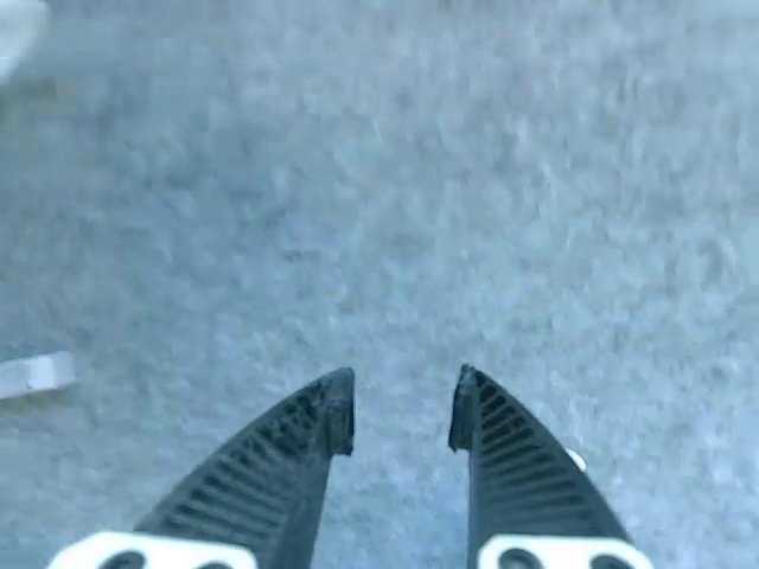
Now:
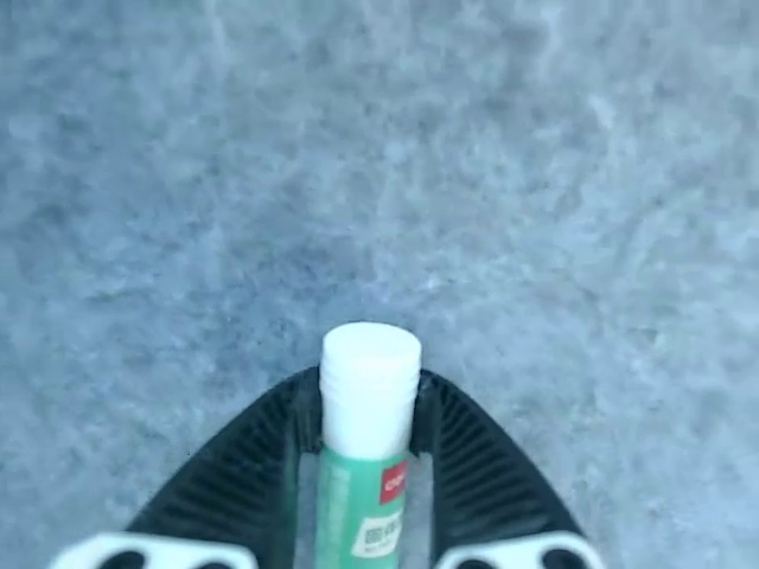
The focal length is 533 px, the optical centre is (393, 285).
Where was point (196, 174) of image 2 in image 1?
[354, 195]
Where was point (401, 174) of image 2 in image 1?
[452, 198]
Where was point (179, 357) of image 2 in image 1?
[330, 291]
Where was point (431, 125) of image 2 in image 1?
[467, 175]
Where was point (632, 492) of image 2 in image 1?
[581, 390]
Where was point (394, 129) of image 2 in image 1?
[450, 177]
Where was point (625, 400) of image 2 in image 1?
[572, 327]
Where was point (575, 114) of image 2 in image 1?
[537, 172]
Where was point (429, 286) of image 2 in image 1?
[464, 256]
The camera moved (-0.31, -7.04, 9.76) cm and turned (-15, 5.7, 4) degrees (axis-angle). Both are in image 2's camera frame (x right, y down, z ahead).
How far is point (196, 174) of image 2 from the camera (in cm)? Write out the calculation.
Same point in image 1: (354, 195)
Lens distortion: small
Corrected for the turn = (354, 195) rotated by (15, -5.7, -4) degrees = (282, 44)
Parallax in y = 44 - 174 = -130 px
Pixels from centre = 44 - 285 = -241 px
Depth = (focal length · move down - pixels from centre · move ahead) / parallax = (533 · (-7.04) - (-241) · 9.76) / (-130) = (-3752.32 - (-2352.16)) / (-130) = -1400.16 / (-130) = 10.8 cm
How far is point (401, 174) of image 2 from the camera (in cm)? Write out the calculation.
Same point in image 1: (452, 198)
Lens distortion: small
Corrected for the turn = (452, 198) rotated by (15, -5.7, -4) degrees = (389, 43)
Parallax in y = 43 - 174 = -131 px
Pixels from centre = 43 - 285 = -242 px
Depth = (focal length · move down - pixels from centre · move ahead) / parallax = (533 · (-7.04) - (-242) · 9.76) / (-131) = (-3752.32 - (-2361.92)) / (-131) = -1390.4 / (-131) = 10.6 cm
